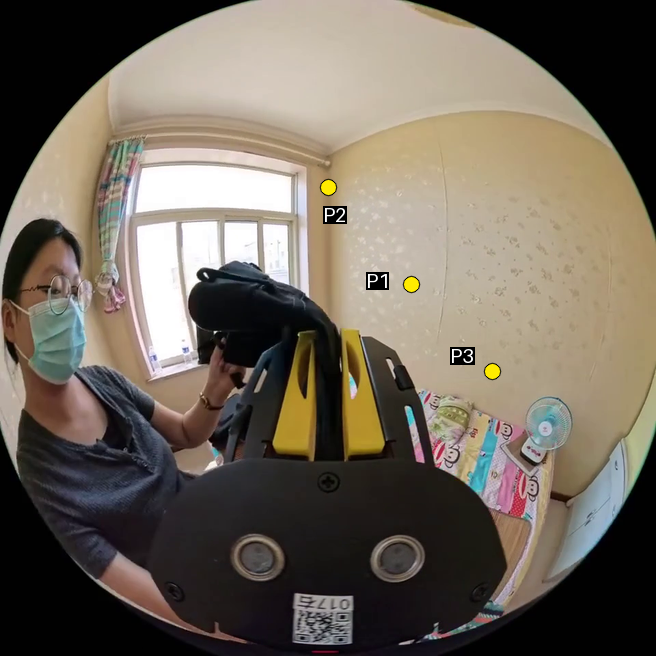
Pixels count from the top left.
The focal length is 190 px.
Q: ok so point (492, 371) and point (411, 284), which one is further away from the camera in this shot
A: point (411, 284)
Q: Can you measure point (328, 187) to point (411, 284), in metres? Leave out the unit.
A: 1.83
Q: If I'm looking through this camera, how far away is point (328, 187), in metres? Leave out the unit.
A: 2.20
